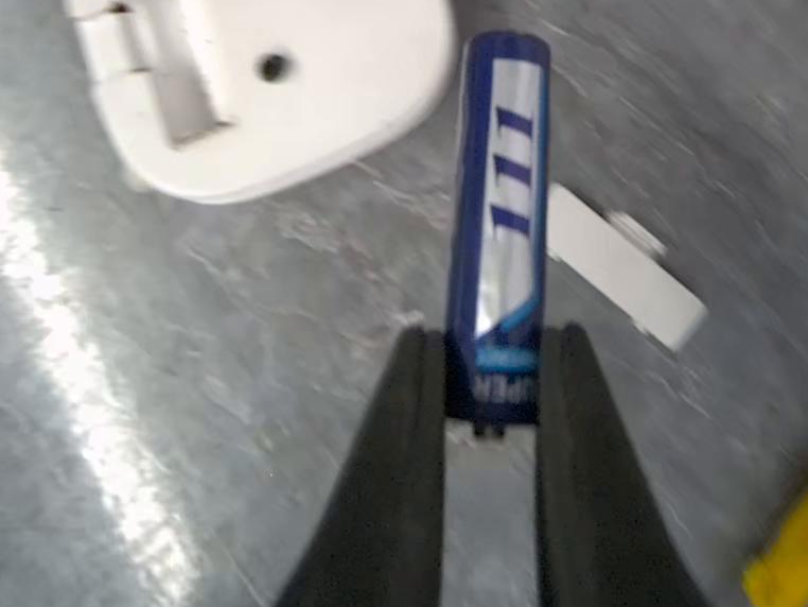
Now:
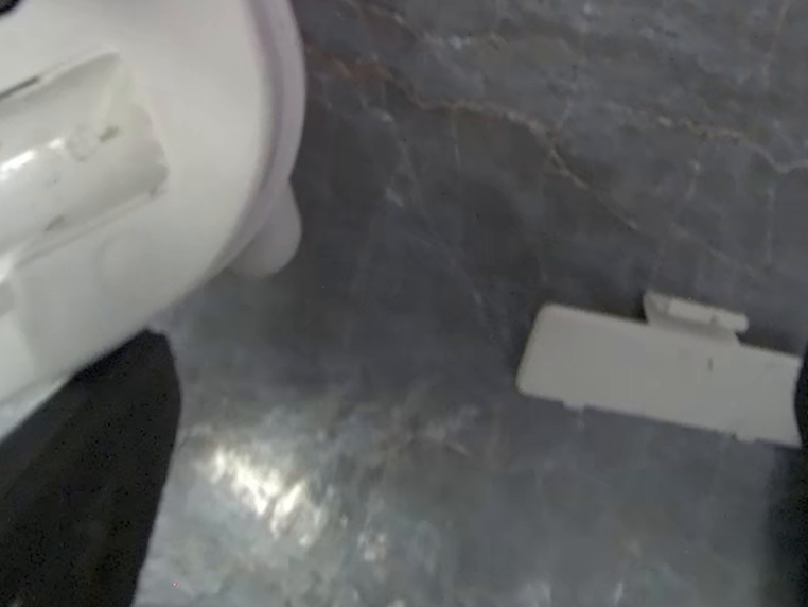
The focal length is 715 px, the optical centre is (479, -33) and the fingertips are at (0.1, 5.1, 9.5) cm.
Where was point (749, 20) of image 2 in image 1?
[716, 92]
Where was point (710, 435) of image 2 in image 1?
[622, 314]
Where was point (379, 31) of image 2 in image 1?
[520, 5]
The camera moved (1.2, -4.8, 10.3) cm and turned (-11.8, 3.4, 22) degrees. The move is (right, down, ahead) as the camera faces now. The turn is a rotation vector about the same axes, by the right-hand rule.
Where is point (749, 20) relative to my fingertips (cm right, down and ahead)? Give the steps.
Same point in image 1: (716, 92)
Lens distortion: small
With the camera's turn undone = (716, 92) rotated by (11.8, -3.4, -22) degrees = (671, -142)
Disparity in y = -142 - 20 = -162 px
Pixels from centre = -142 - (-33) = -109 px
Depth = (focal length * move down - pixels from centre * move ahead) / disparity = (715 * (-4.8) - (-109) * 10.3) / (-162) = (-3432 - (-1122.7)) / (-162) = -2309.3 / (-162) = 14.3 cm
Right of the camera = (x - centre x) * depth / focal length = (749 - 479) * 14.3 / 715 = 5.4 cm
Down from the camera = (y - centre y) * depth / focal length = (20 - (-33)) * 14.3 / 715 = 1.1 cm
Offset = (right, down, depth) - fingertips = (5.4, 1.1, 14.3) - (0.1, 5.1, 9.5) = (5.3, -4.0, 4.8) cm
Between the fingers? no
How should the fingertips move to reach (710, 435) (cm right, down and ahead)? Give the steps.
Same point in image 1: (622, 314)
Lens distortion: small
With the camera's turn undone = (622, 314) rotated by (11.8, -3.4, -22) degrees = (655, 83)
Disparity in y = 83 - 435 = -352 px
Pixels from centre = 83 - (-33) = 116 px
Depth = (focal length * move down - pixels from centre * move ahead) / disparity = (715 * (-4.8) - 116 * 10.3) / (-352) = (-3432 - 1194.8) / (-352) = -4626.8 / (-352) = 13.1 cm
Right of the camera ~ 4.2 cm
Down from the camera ~ 8.0 cm
Offset = (right, down, depth) - fingertips = (4.2, 8.0, 13.1) - (0.1, 5.1, 9.5) = (4.1, 2.9, 3.6) cm
Between the fingers? no
